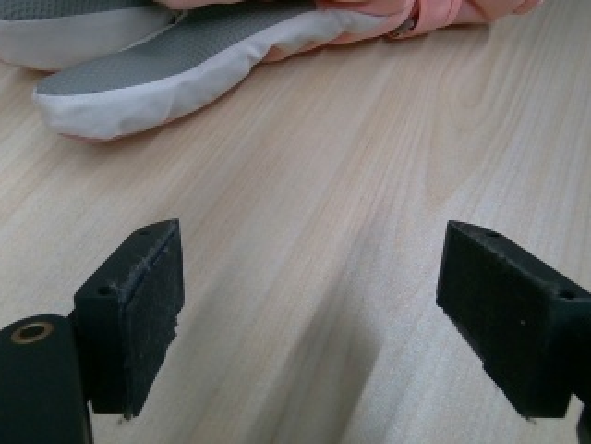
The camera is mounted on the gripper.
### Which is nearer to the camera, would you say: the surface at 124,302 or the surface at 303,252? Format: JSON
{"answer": "surface at 124,302"}

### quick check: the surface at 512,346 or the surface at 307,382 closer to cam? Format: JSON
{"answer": "surface at 512,346"}

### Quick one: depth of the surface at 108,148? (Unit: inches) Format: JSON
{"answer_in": 5.4}

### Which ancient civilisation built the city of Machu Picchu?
The Inca civilisation.

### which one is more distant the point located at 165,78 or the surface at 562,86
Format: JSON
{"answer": "surface at 562,86"}

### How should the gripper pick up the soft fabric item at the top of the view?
Pinch one padded part gently.

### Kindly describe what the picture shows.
The picture shows an open pair of black gripper jaws above a light wood-grain surface, with part of a soft fabric item in pink, grey and white lying at the top.

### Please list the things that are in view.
Two black gripper fingers, a pale wood-grain surface, and a pink fabric item with padded grey and white strap-like parts are in view.

